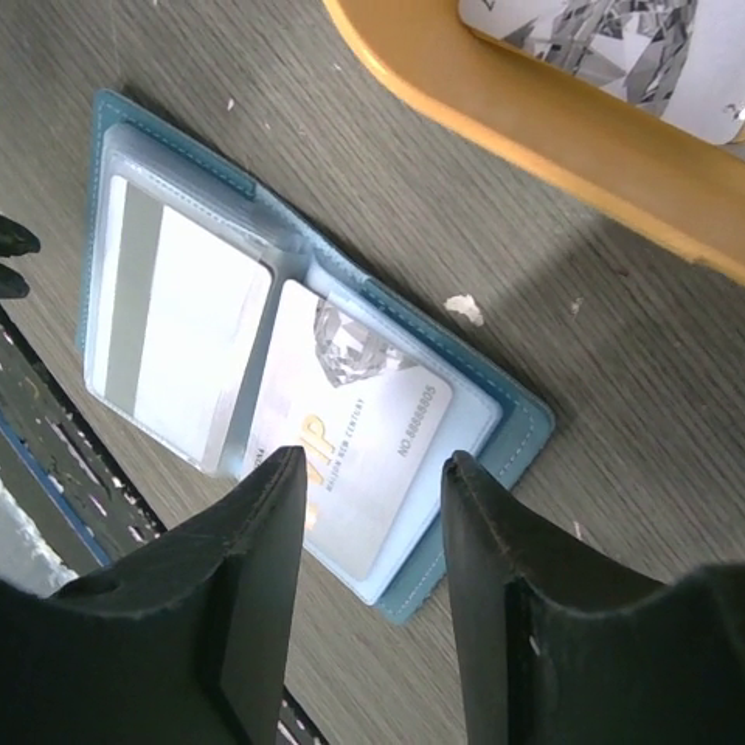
Which way should the wrist camera pan, left or right, to bring the card holder seen at column 233, row 208 to the middle of the image?
Left.
Suppose two copies of the card holder seen at column 233, row 208 slid sideways at the same speed in opposite directions. Which way, right or left, is the one that exits the photo first going?
Left.
